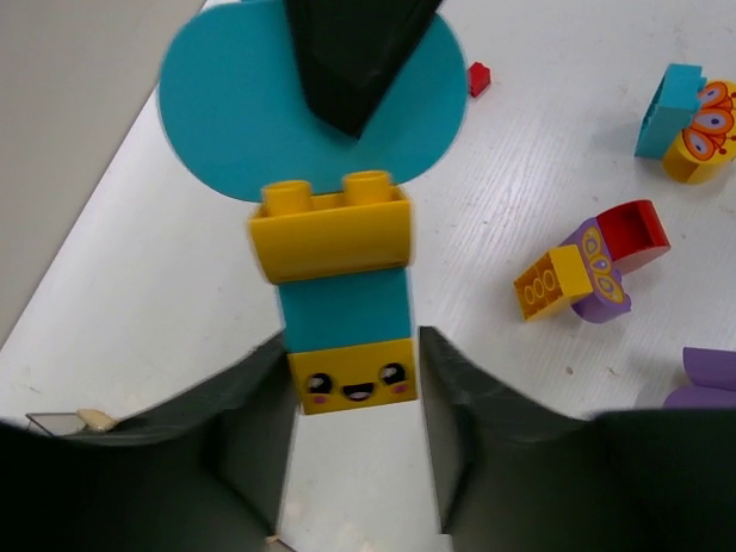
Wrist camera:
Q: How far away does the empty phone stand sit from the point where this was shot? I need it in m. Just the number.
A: not in view
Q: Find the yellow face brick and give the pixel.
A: 351,378
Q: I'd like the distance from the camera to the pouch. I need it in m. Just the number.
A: pouch not found
